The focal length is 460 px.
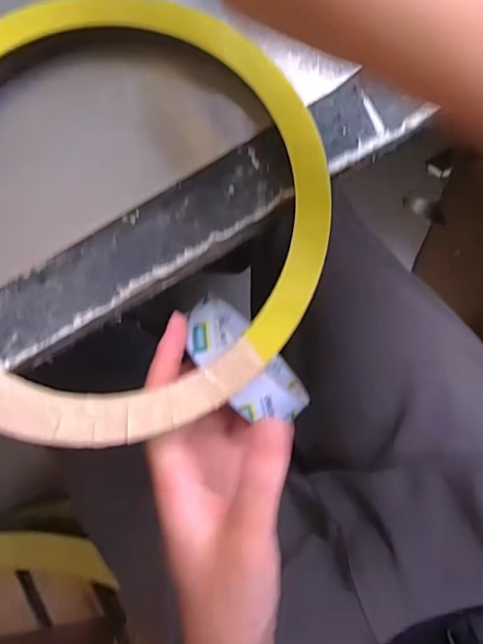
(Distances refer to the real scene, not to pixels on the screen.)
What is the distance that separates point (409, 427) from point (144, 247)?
0.29m

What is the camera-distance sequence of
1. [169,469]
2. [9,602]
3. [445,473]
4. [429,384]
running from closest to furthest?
[169,469] → [445,473] → [429,384] → [9,602]

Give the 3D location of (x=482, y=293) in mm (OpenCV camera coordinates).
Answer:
(531, -75, 976)

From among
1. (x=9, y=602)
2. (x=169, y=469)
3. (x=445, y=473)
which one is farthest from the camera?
(x=9, y=602)

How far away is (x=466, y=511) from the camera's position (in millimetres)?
360

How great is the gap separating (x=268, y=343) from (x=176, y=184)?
10.0 centimetres

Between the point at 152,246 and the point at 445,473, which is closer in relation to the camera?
the point at 152,246

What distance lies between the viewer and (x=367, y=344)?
43.5 cm

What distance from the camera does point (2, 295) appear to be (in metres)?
0.25

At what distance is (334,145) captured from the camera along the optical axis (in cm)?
23.8

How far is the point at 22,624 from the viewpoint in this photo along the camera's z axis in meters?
0.93

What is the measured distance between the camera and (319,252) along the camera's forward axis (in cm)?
22.2

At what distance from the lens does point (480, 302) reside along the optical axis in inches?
38.77

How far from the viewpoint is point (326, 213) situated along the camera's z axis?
0.22m

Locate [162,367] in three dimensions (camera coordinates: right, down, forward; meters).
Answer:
(-0.040, 0.018, 0.249)

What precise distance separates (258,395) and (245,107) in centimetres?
15.7

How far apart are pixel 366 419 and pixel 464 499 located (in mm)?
99

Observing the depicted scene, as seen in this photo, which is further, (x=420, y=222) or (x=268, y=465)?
(x=420, y=222)

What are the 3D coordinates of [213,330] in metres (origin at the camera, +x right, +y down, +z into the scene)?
(-0.014, 0.000, 0.251)

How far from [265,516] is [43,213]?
0.619ft

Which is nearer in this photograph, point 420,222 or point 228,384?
point 228,384

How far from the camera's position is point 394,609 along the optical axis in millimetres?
343

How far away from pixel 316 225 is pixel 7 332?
16.7 centimetres
